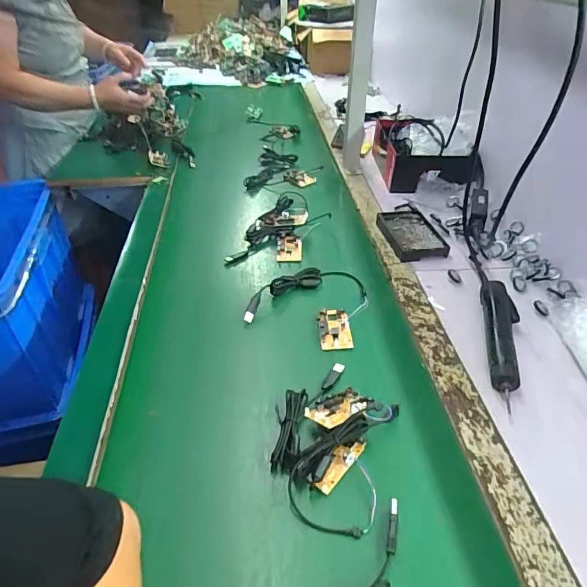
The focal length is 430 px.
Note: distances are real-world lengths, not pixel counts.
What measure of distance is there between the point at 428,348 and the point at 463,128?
2.117ft

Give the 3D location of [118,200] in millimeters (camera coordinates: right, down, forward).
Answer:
(-477, -255, 1171)

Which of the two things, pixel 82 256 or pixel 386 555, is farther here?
pixel 82 256

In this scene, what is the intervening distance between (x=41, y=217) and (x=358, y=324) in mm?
825

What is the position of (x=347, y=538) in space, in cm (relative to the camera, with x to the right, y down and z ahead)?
(5.2, 23.6, 41.3)

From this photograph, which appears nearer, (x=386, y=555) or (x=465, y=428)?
(x=386, y=555)

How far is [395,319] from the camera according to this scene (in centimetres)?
66.1

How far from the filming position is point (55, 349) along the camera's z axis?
0.978 meters

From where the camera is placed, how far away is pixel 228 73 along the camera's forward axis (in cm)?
206.7

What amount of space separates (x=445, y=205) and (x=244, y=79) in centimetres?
146.4

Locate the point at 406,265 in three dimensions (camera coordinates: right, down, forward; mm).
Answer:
(200, -49, 760)

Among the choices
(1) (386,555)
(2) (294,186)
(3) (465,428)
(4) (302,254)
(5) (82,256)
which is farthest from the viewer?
(5) (82,256)

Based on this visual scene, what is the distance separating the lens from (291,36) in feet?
8.320

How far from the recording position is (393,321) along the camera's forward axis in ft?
2.155

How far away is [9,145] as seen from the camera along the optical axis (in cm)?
127.8

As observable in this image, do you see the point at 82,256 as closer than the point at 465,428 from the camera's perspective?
No

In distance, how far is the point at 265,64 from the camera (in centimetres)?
198.1

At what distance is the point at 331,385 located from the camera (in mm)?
547

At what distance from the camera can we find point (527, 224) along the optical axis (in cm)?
83.8

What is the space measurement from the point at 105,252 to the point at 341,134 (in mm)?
908

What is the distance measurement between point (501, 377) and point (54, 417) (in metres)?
0.941

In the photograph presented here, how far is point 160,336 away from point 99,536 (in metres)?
0.428

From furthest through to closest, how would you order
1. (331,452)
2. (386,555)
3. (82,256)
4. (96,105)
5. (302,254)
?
(82,256), (96,105), (302,254), (331,452), (386,555)
